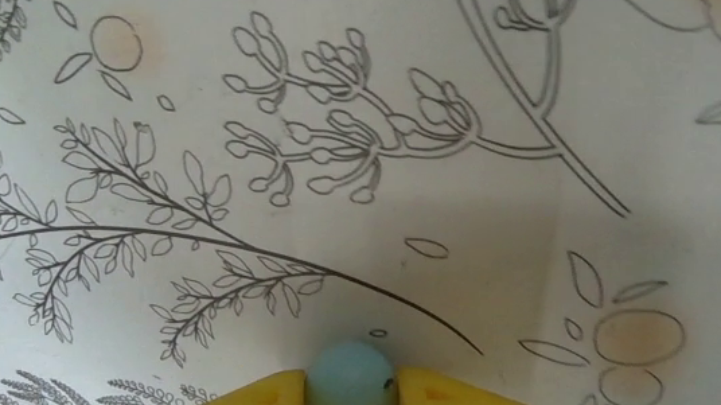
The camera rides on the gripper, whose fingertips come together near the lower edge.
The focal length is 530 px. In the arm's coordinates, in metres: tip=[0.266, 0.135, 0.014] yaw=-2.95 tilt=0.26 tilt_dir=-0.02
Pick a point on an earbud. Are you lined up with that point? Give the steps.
Earbud: pixel (351, 394)
Going straight down, the gripper lands at: (350, 394)
Gap right in the image ~ 0.002 m
Gap up in the image ~ 0.005 m
Image right, in the arm's axes = (cos(yaw), sin(yaw)) = (cos(-2.95), sin(-2.95)) = (-0.982, -0.190)
Image up, in the arm's axes = (-sin(yaw), cos(yaw)) = (0.190, -0.982)
Move = gap right * image right + gap up * image up = 0.002 * (-0.982, -0.190) + 0.005 * (0.190, -0.982) = (-0.001, -0.005) m
Target = tip + move = (0.266, 0.135) + (-0.001, -0.005) = (0.265, 0.130) m
Length of the move = sqrt((-0.001)**2 + (-0.005)**2) = 0.005 m
Lined up (within 0.02 m)? 0.005 < 0.02, so yes
